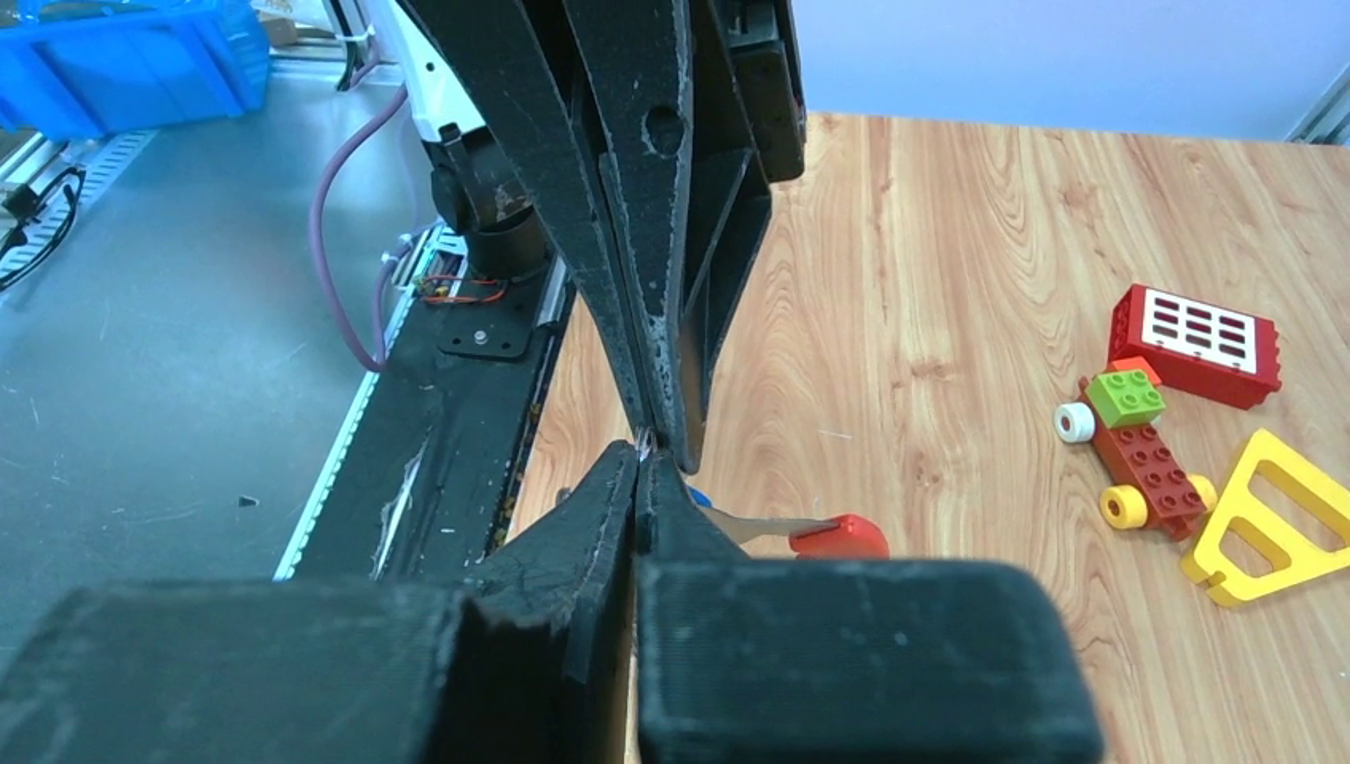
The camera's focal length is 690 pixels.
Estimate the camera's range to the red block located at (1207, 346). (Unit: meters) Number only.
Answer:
0.485
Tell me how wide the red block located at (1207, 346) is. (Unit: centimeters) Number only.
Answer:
6.8
